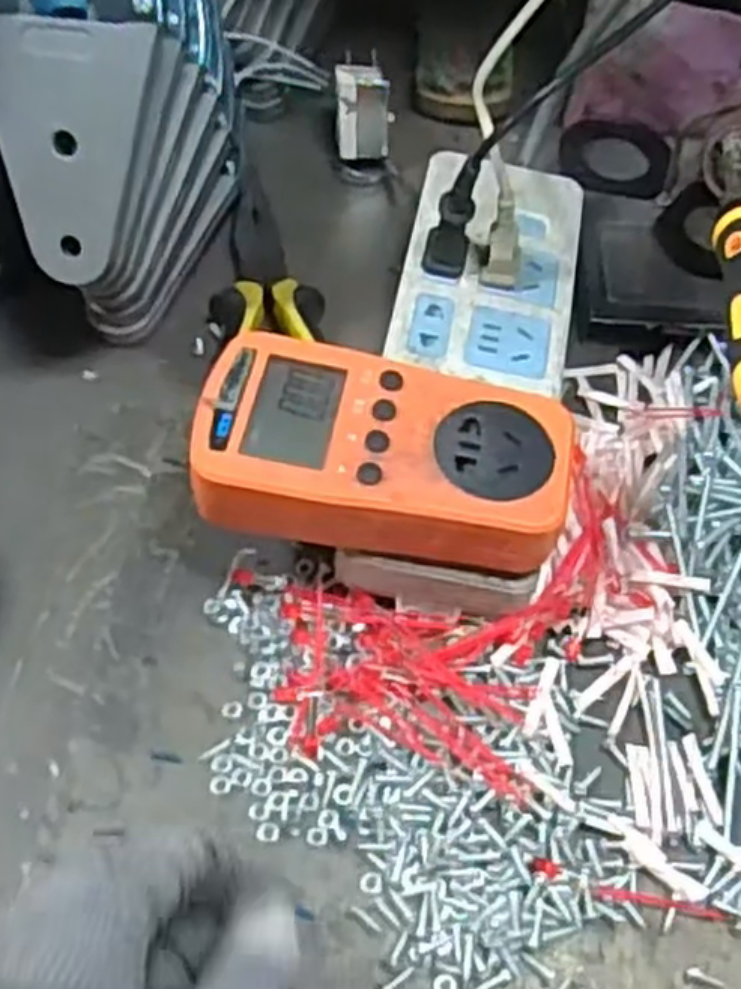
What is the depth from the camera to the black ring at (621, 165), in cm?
52.2
